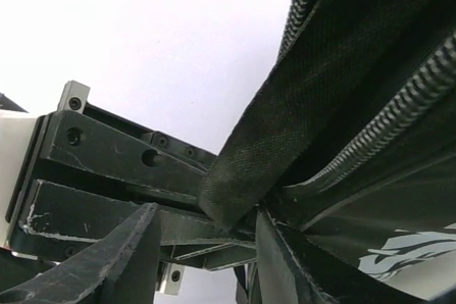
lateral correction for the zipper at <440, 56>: right
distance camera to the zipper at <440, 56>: 2.6 inches
